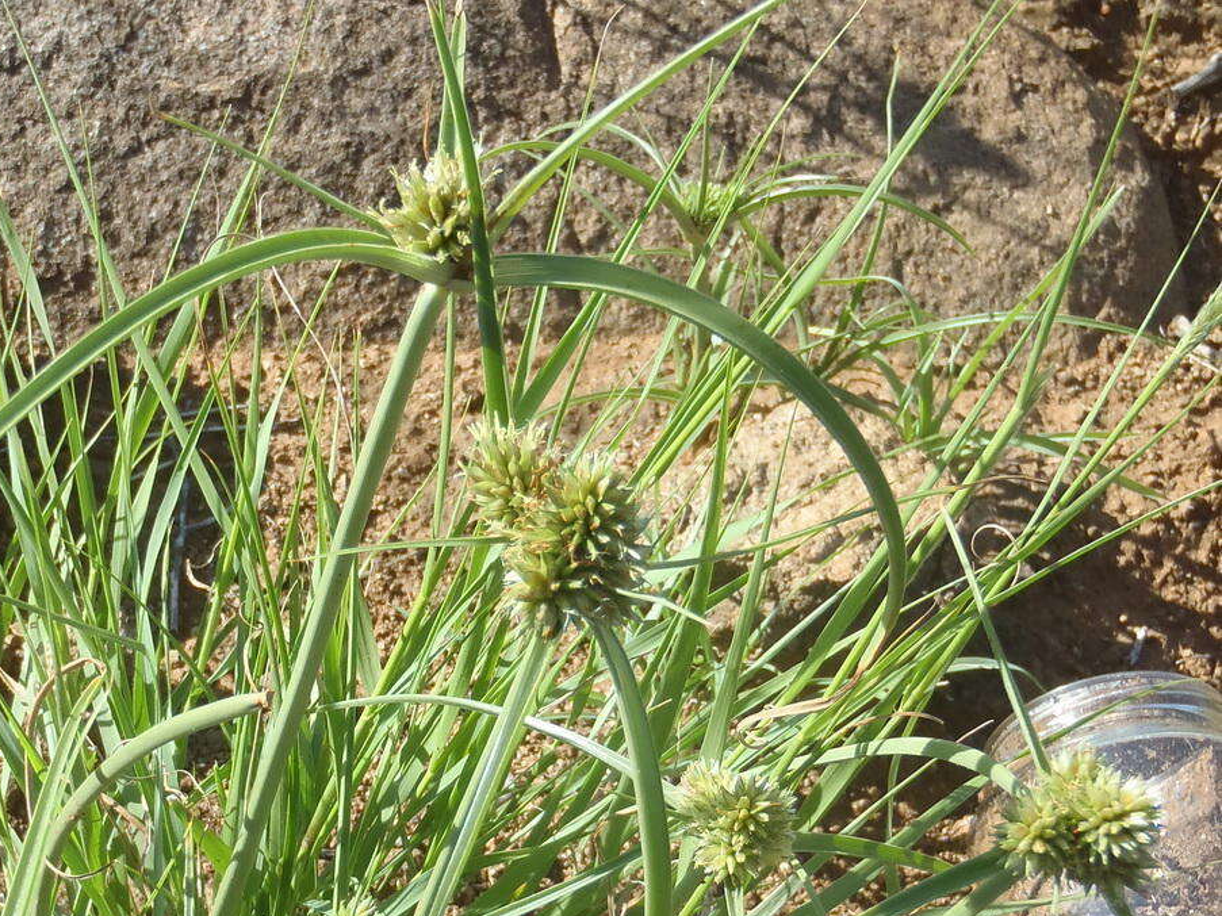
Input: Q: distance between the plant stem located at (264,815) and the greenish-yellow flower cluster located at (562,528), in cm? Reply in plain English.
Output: The actual distance between the plant stem located at (264,815) and the greenish-yellow flower cluster located at (562,528) is close to 5.6 cm.
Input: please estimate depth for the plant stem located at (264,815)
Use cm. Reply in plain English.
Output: The plant stem located at (264,815) lies at roughly 31.2 cm from the camera.
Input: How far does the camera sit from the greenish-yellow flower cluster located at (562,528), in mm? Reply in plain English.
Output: The distance between the lens and the greenish-yellow flower cluster located at (562,528) is 294 mm.
